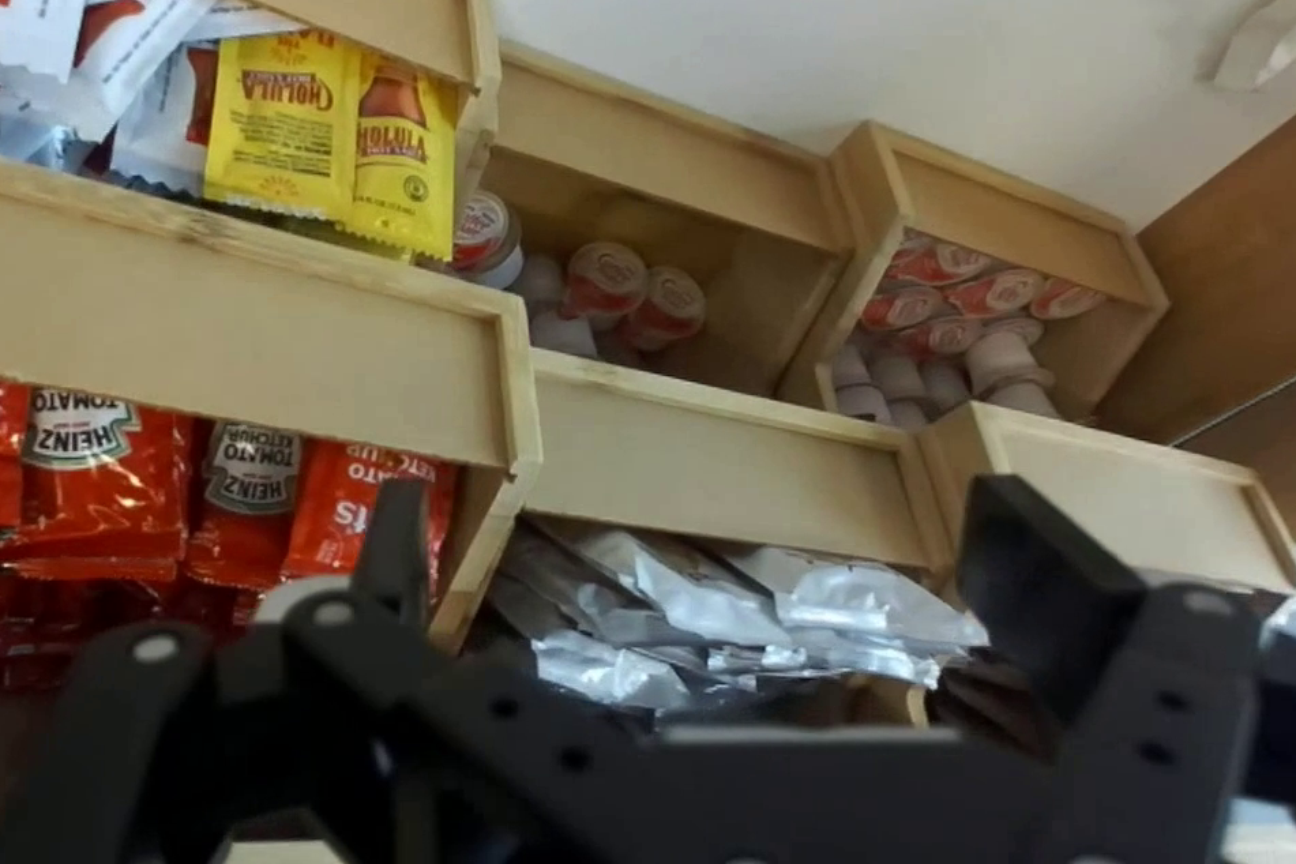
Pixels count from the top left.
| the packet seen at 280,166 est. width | 3.8 centimetres |
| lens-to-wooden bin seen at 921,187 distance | 37.9 centimetres |
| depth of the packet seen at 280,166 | 26.9 centimetres |
